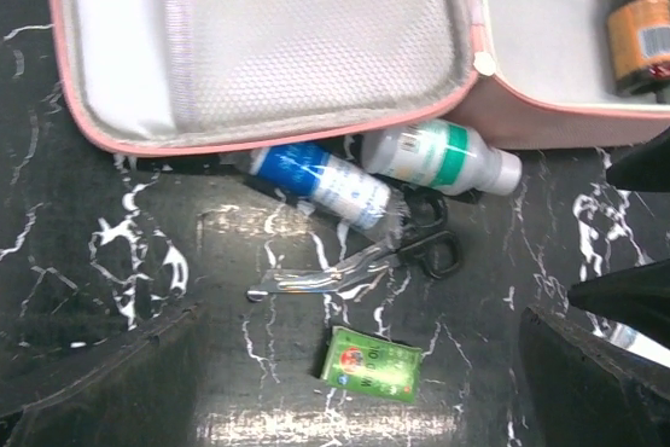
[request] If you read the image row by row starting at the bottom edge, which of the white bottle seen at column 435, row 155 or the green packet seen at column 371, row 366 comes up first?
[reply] the green packet
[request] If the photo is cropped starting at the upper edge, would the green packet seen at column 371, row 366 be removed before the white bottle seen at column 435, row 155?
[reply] no
